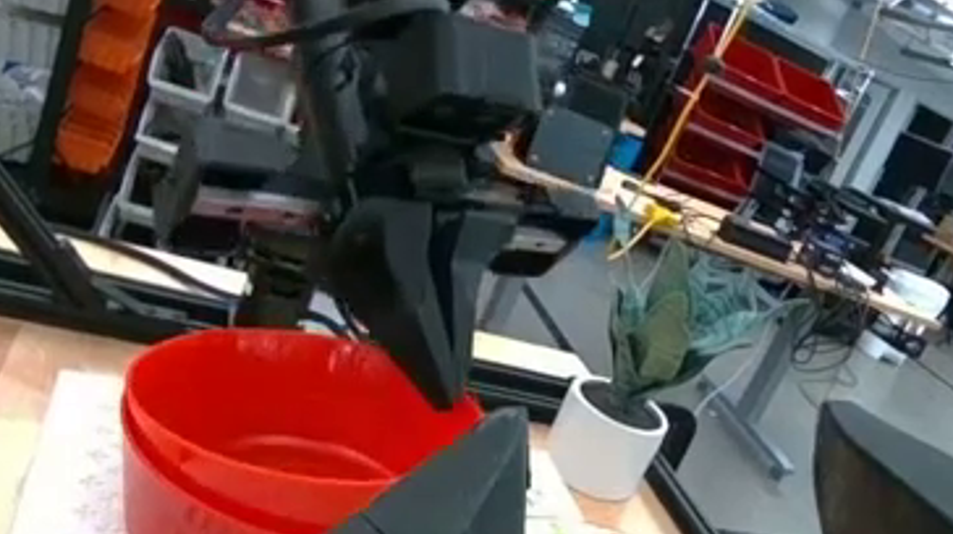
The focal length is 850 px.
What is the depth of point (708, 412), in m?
3.402
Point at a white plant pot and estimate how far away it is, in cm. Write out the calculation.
Location: (606, 448)
Opposite edges: (556, 419), (648, 463)
Apparent span = sqrt((648 - 556)^2 + (463 - 419)^2) = 102 px
Physical span ≈ 9.0 cm
Distance = focal length * physical span / apparent span = 850 * 9.0 / 102 = 75.0 cm
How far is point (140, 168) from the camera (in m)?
2.387
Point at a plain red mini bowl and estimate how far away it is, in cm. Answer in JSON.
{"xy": [284, 417], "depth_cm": 33.1}
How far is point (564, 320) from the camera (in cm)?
341.3
